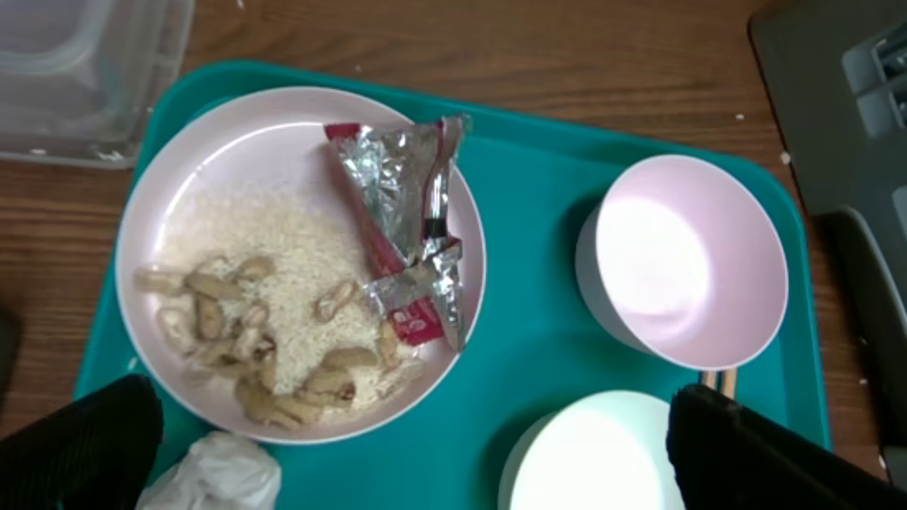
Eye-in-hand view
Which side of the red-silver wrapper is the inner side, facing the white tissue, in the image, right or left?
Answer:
left
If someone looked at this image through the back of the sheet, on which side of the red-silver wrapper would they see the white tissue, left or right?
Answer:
right
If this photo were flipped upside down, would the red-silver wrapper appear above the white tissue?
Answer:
no
